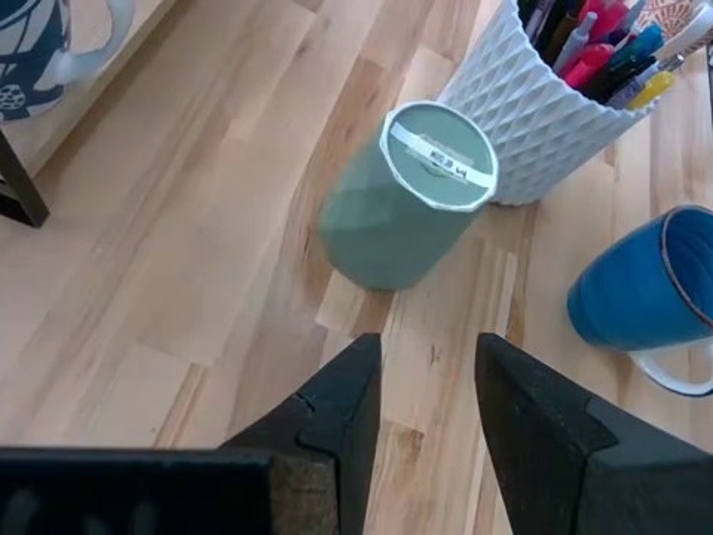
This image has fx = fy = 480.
If the camera had to face the blue-and-white patterned mug located at x=6, y=34 squarely, which way would it rotate, right or left?
A. left
B. right
-> A
Would the blue-and-white patterned mug located at x=6, y=34 have to move leftward in the image to sit directly above or below the green mug located at x=409, y=195?
A. no
B. yes
-> A
Suppose the image is cut in two down the middle and only the left piece is saved. Is the blue mug located at x=666, y=294 in the saved piece?
A. no
B. yes
-> A
Which object has less sideways clearance from the picture's left border, the blue mug located at x=666, y=294 or the green mug located at x=409, y=195?
A. the blue mug
B. the green mug
-> B
Sorting by position in the frame with the highest in the image listed first, which of the blue-and-white patterned mug located at x=6, y=34 or the green mug located at x=409, y=195 comes first?
A. the green mug
B. the blue-and-white patterned mug
-> B
